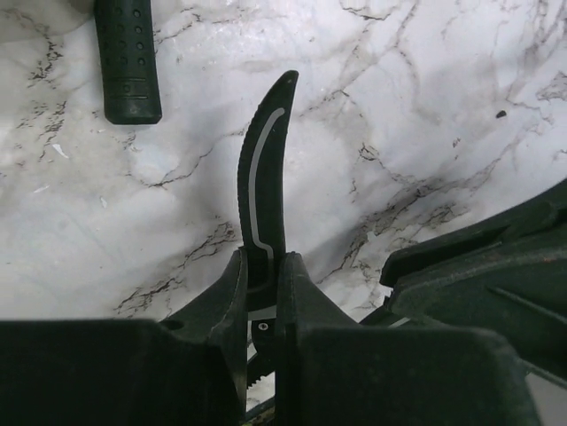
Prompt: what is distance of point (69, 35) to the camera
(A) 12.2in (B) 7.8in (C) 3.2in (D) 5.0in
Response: (D) 5.0in

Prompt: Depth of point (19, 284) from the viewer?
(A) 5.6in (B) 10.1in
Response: (A) 5.6in

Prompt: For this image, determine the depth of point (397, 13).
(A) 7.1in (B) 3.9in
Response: (A) 7.1in

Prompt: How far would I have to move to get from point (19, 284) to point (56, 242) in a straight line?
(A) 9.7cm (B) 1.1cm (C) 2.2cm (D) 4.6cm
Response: (C) 2.2cm

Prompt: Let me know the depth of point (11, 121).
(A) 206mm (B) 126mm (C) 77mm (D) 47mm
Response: (B) 126mm

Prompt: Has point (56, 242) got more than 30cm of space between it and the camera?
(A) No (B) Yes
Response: (A) No

